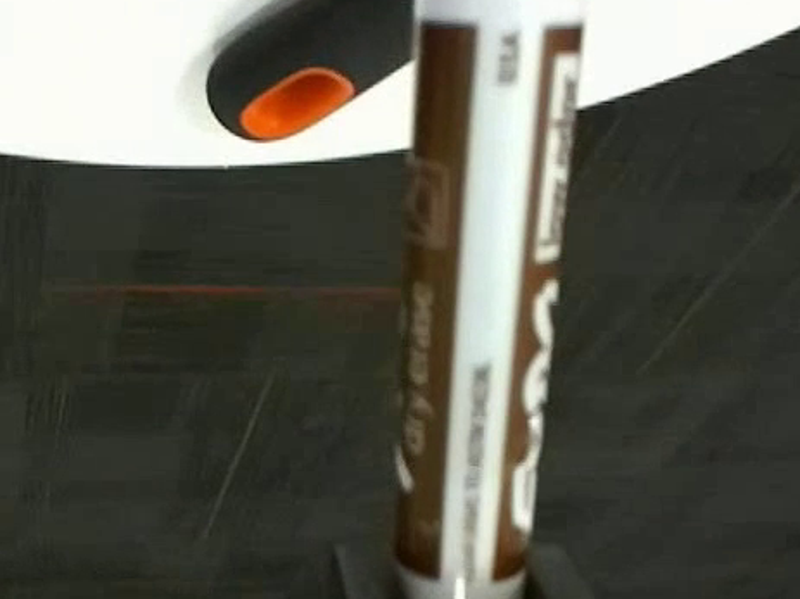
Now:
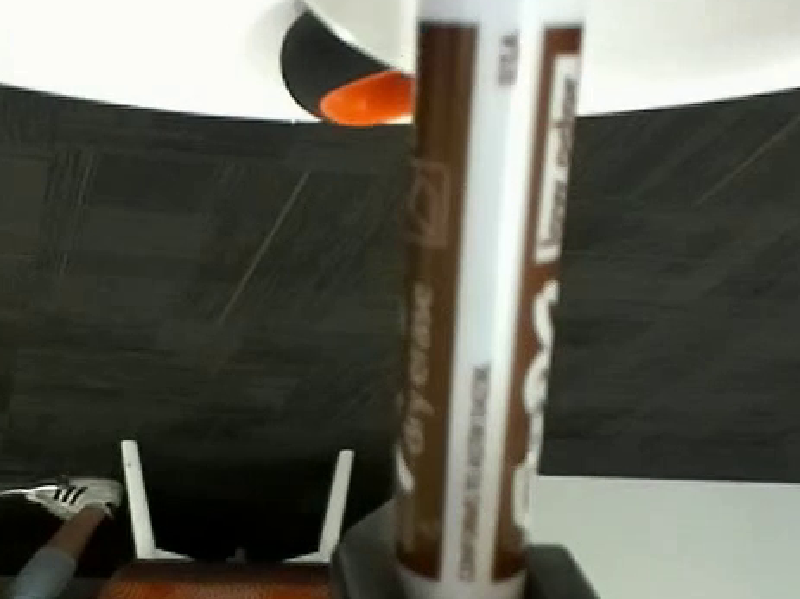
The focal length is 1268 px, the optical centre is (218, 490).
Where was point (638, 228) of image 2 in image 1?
[586, 406]
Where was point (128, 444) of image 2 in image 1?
out of view
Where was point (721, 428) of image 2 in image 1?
out of view
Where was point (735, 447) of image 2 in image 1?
out of view
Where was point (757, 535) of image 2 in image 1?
out of view
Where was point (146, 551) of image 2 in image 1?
out of view
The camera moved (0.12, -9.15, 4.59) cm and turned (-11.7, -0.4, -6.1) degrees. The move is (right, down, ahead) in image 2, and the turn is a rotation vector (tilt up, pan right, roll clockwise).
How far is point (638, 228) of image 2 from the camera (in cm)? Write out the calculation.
Match in image 1: (586, 406)
Lens distortion: small
With the camera's turn undone = (586, 406) rotated by (11.7, 0.4, 6.1) degrees = (629, 181)
Parallax in y = 181 − 228 = -47 px
Pixels from centre = 181 − 490 = -309 px
Depth = (focal length × move down − pixels from centre × move ahead) ÷ parallax = (1268 × (-9.15) − (-309) × 4.59) ÷ (-47) = (-11602.2 − (-1418.31)) ÷ (-47) = -10183.89 ÷ (-47) = 216.7 cm
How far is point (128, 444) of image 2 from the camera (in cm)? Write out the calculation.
Match in image 1: out of view, so can't triangulate
Depth ≈ 308.0 cm
